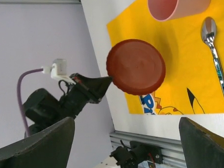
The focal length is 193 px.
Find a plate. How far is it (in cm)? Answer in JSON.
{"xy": [136, 66], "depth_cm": 54.7}
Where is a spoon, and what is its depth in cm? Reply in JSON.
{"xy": [214, 56], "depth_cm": 44.6}
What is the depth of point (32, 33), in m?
0.874
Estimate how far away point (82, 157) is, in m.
0.961
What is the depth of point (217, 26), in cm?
42.9
